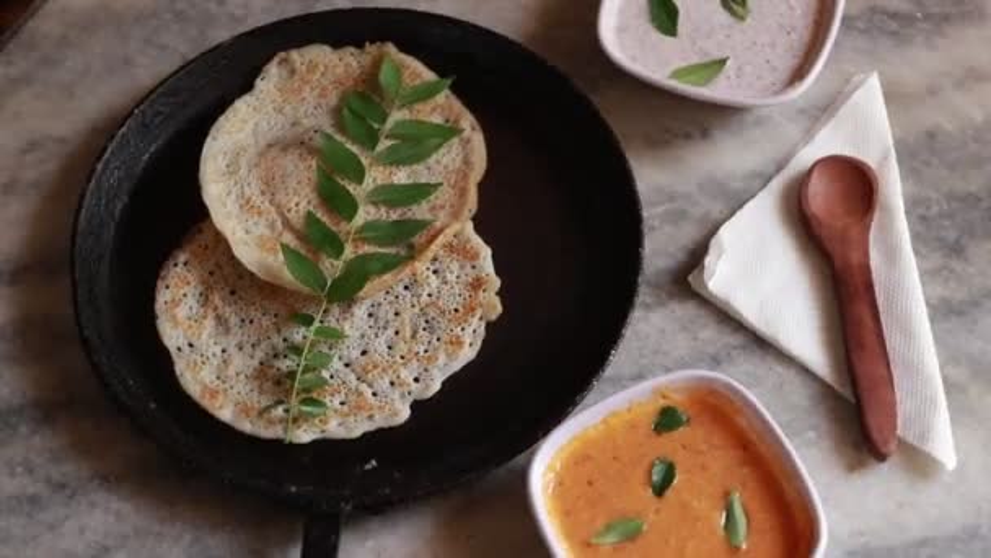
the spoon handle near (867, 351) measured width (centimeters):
1.8
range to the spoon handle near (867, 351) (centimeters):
89.1
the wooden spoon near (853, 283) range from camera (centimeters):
90.5
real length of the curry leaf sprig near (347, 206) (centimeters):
17.2
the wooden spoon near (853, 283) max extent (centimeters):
14.1
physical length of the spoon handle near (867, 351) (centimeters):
9.6
